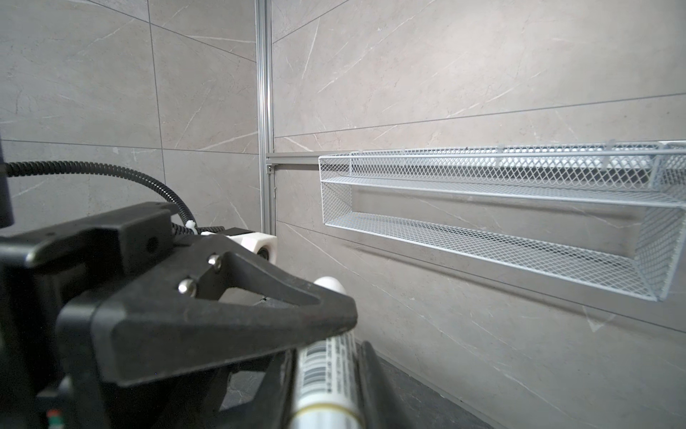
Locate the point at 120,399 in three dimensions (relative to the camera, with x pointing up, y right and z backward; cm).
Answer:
(-5.2, -6.3, -7.2)

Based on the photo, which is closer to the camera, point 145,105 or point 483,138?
point 483,138

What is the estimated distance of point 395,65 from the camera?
1.581 ft

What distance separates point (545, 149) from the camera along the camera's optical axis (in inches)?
13.07

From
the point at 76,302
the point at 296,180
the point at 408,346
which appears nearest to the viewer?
the point at 76,302

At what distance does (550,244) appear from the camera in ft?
1.135

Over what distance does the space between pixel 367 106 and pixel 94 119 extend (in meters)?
0.572

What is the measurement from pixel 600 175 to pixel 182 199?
2.621 feet

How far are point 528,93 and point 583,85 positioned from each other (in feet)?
0.184

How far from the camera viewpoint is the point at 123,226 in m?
0.087

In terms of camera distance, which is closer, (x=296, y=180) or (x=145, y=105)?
(x=145, y=105)

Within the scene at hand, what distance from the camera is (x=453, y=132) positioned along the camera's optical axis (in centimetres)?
42.5

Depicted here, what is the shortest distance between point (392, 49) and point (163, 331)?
566mm

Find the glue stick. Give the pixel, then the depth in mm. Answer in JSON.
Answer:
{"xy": [326, 371], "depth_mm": 75}

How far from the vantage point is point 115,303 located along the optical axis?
0.062m

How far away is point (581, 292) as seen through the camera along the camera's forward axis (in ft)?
1.115

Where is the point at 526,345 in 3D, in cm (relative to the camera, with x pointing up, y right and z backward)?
(-19.7, 32.1, -38.7)

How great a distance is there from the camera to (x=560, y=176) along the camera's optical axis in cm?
32.1
